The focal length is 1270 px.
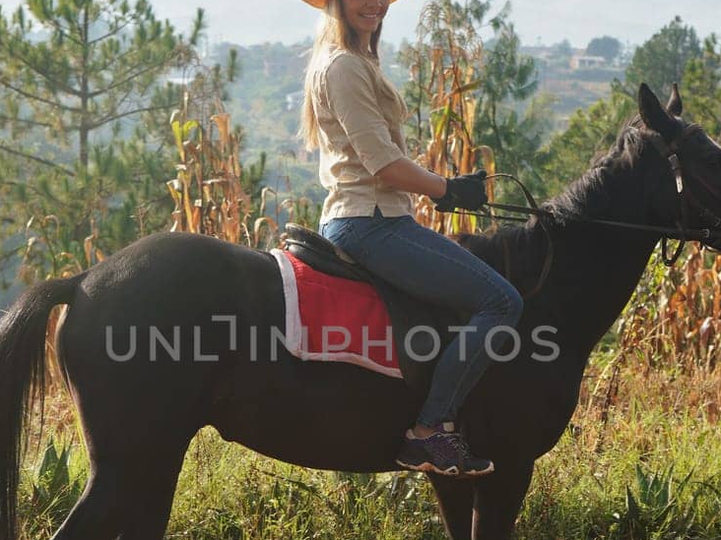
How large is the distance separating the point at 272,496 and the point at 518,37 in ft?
132

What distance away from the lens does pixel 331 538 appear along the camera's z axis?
5.52 m

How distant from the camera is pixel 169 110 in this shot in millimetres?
38499

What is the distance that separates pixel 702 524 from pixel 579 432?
90 cm

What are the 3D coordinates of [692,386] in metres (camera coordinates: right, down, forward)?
(2.01, 0.71, 7.72)

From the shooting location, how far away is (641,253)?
484 cm

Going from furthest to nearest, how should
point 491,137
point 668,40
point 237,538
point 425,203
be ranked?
point 668,40, point 491,137, point 425,203, point 237,538

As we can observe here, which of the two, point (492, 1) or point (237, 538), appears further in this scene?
point (492, 1)

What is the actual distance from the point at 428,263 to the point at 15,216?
32.8m

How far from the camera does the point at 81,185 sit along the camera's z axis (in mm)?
33185

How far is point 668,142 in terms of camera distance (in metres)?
4.75

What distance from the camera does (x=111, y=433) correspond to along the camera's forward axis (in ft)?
14.1

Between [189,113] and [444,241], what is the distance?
14.8 ft

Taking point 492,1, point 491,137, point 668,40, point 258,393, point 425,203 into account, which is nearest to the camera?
point 258,393

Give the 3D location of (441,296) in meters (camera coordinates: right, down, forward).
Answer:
(0.29, 0.09, 4.49)

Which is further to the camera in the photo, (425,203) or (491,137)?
(491,137)

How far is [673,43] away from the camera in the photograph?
55745 millimetres

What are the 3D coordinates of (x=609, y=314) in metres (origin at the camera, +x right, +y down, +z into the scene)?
(0.95, 0.17, 4.86)

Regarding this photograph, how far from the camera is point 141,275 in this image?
14.2 ft

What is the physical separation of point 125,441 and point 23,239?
119 feet

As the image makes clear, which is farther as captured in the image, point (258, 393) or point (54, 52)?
point (54, 52)

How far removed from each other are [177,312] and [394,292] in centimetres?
79

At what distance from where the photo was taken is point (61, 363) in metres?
4.40
